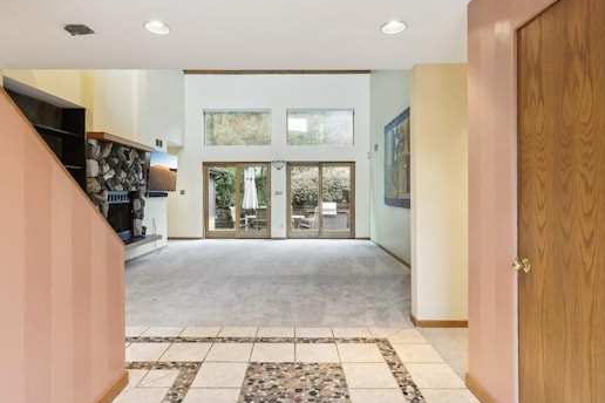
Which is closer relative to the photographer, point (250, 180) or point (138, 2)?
point (138, 2)

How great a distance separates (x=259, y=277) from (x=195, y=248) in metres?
3.14

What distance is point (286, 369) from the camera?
8.10ft

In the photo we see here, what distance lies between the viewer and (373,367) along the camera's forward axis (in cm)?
251

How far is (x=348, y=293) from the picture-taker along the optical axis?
169 inches

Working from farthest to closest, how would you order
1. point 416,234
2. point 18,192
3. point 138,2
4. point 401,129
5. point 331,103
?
point 331,103, point 401,129, point 416,234, point 138,2, point 18,192

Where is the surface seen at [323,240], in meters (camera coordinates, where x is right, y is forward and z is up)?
(0.53, 9.03, -1.01)

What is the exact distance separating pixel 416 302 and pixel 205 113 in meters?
7.82

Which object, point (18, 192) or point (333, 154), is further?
point (333, 154)

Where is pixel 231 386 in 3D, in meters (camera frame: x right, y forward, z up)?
(-0.46, 2.27, -1.20)

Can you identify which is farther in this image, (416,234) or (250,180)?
(250,180)

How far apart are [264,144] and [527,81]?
795cm

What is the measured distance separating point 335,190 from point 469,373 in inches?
286

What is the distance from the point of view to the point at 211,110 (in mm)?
9263

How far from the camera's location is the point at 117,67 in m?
3.21

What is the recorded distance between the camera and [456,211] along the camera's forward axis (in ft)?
10.5

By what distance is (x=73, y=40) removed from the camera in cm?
264

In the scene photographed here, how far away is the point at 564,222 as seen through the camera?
1.46 meters

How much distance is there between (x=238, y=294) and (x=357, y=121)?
632 cm

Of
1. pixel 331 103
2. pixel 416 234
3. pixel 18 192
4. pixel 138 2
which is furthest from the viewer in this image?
pixel 331 103

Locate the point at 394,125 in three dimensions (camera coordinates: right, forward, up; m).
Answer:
(1.65, 6.20, 1.36)

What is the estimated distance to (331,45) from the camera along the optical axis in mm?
2709

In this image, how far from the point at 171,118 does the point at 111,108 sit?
8.39 ft
